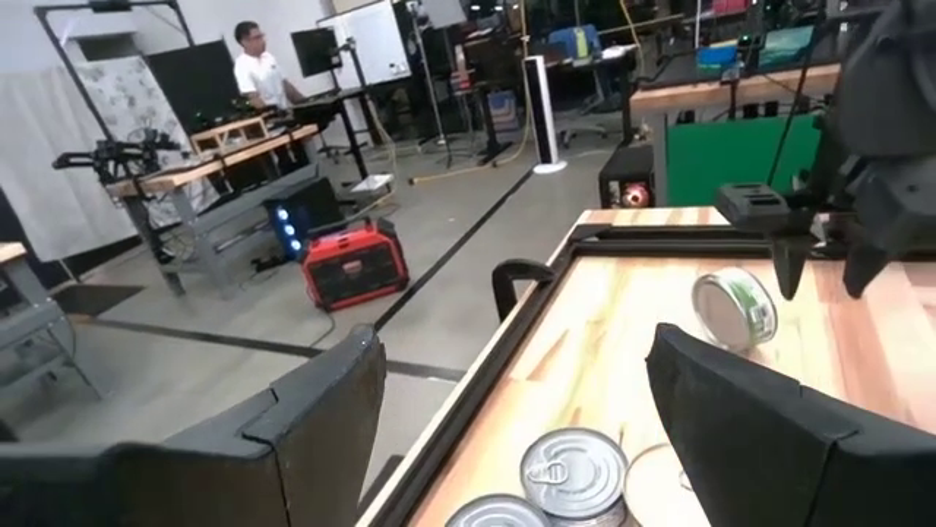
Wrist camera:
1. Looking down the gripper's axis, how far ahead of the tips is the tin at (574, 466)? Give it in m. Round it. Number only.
0.21
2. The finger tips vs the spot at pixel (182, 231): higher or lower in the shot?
lower
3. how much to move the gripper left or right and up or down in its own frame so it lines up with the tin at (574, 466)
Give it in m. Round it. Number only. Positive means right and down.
0.07, 0.23
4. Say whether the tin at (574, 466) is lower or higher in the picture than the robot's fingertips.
lower
